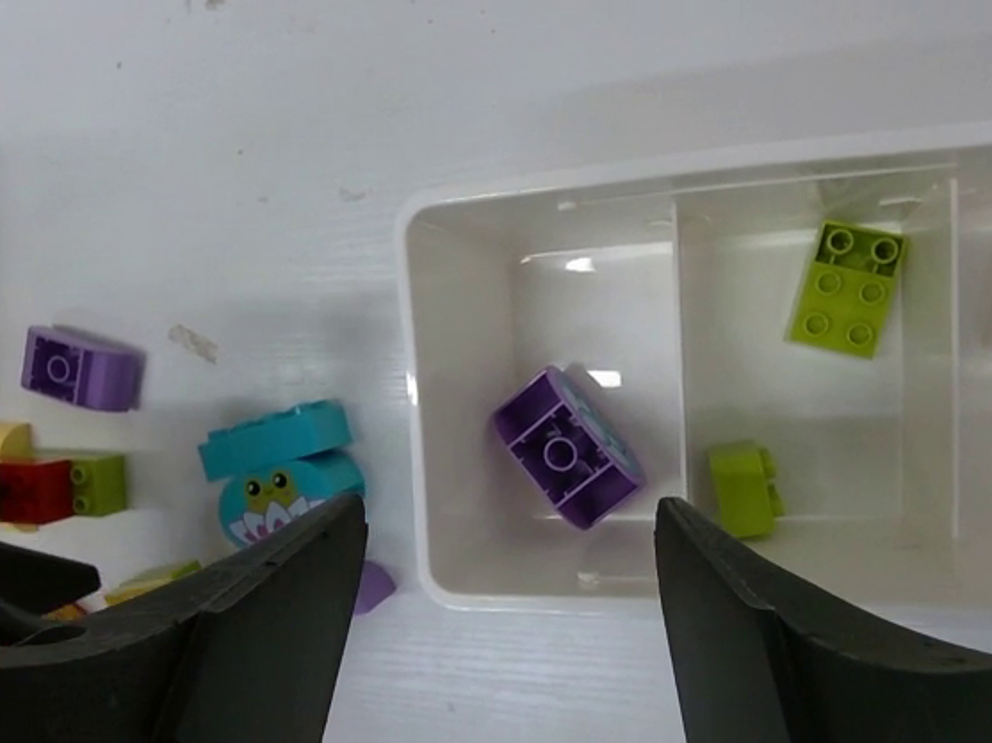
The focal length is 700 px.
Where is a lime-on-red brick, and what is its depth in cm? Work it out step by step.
Location: (32, 489)
Edge pixels: (33, 460), (33, 522)
Apparent span = 522 - 460 = 62 px
True span ~ 3.1 cm
Depth = focal length * true span / apparent span = 700 * 3.1 / 62 = 35.0 cm
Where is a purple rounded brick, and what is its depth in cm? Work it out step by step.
Location: (73, 366)
Edge pixels: (26, 356), (137, 381)
Apparent span = sqrt((137 - 26)**2 + (381 - 356)**2) = 114 px
True span ~ 5.6 cm
Depth = focal length * true span / apparent span = 700 * 5.6 / 114 = 34.4 cm
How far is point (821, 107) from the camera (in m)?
0.282
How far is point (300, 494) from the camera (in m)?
0.321
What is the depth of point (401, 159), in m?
0.325
